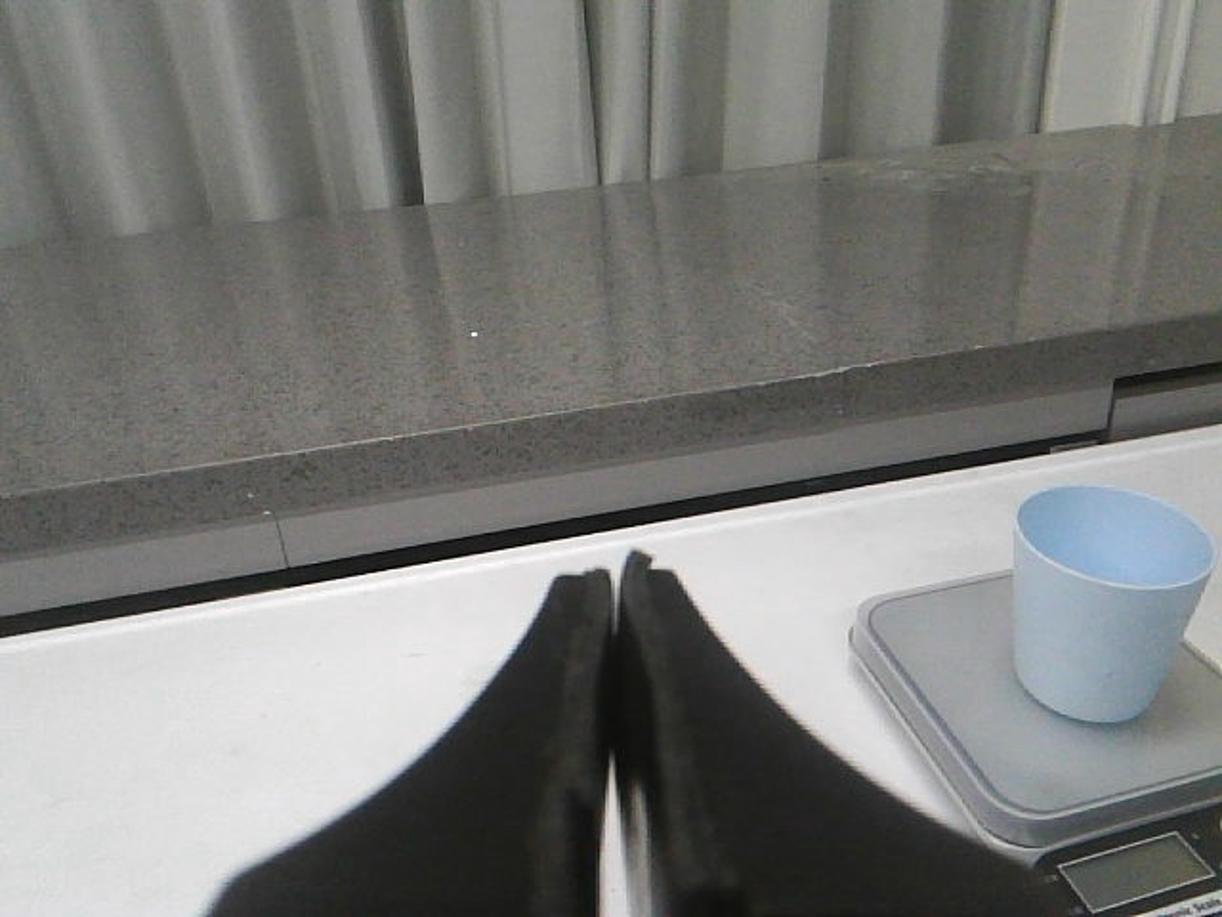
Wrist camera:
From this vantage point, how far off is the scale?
0.38 m
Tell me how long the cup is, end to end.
0.10 m
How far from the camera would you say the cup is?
0.42 m
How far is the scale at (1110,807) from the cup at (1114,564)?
0.10 m
